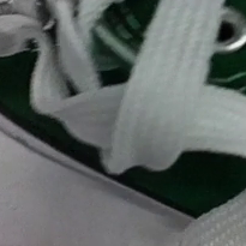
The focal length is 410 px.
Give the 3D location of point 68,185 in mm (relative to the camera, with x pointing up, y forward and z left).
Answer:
(-22, 141, 19)

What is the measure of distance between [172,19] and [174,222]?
0.081 metres

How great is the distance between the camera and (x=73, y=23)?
0.071m

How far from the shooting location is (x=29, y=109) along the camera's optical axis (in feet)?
0.391

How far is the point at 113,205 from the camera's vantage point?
0.444 feet

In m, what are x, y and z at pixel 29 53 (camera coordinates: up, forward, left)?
(0.019, 0.115, 0.027)

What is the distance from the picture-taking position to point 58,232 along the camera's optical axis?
13.9 centimetres

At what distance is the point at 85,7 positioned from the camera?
2.72 inches

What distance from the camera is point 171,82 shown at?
0.061 metres

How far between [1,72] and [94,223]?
0.189ft

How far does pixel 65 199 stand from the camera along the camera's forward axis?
14.1cm

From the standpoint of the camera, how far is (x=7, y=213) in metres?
0.146

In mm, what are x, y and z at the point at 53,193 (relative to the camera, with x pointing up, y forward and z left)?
(-25, 143, 25)

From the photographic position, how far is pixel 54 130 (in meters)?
0.117
